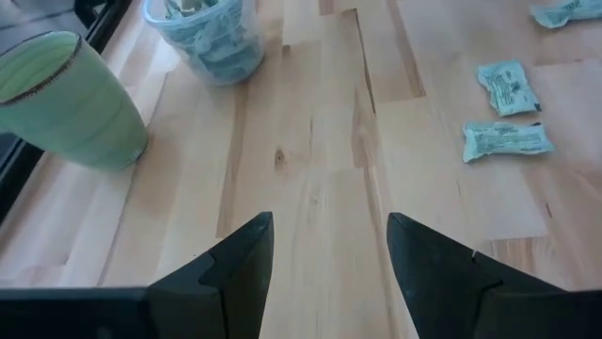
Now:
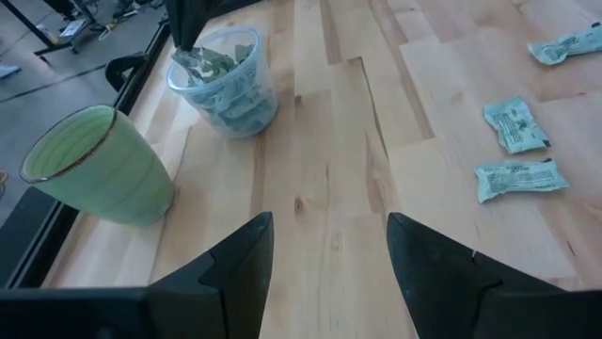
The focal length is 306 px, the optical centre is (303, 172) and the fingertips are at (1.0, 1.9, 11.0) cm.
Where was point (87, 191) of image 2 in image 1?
[46, 125]
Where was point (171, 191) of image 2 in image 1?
[144, 138]
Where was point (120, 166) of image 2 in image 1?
[85, 100]
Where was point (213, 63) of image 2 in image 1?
[195, 0]
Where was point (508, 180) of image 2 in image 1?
[495, 141]
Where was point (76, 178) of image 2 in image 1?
[33, 108]
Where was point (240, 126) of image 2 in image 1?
[221, 72]
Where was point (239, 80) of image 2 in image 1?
[222, 19]
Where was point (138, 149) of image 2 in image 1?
[106, 83]
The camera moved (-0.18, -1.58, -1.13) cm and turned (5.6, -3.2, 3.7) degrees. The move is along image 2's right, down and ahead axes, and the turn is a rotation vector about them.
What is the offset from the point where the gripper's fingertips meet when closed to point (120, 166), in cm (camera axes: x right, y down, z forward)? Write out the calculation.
Same point in image 1: (85, 100)
Lens distortion: small
Without the rotation = (85, 100) rotated by (-5.6, 3.2, -3.7) degrees = (110, 146)
Parallax in y = 146 - 166 = -20 px
Pixels from centre = 146 - 172 = -26 px
Depth = (focal length * move down - pixels from centre * move ahead) / parallax = (306 * (-1.58) - (-26) * (-1.13)) / (-20) = (-483.48 - 29.38) / (-20) = -512.86 / (-20) = 25.6 cm
Right of the camera: about -15.5 cm
Down from the camera: about -0.5 cm
From the fingertips = (right, down, depth) - fingertips = (-15.5, -0.5, 25.6) - (1.0, 1.9, 11.0) = (-16.5, -2.4, 14.6) cm
Between the fingers? no
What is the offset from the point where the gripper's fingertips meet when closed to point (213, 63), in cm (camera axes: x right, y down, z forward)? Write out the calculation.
Same point in image 1: (195, 0)
Lens distortion: small, but there's too little parallax to triangulate reliably
Depth: about 30.6 cm
Right of the camera = (x - centre x) * depth / focal length = (213 - 303) * 30.6 / 306 = -9.0 cm
Down from the camera = (y - centre y) * depth / focal length = (63 - 172) * 30.6 / 306 = -10.9 cm
From the fingertips = (right, down, depth) - fingertips = (-9.0, -10.9, 30.6) - (1.0, 1.9, 11.0) = (-10.0, -12.8, 19.6) cm
Between the fingers? no
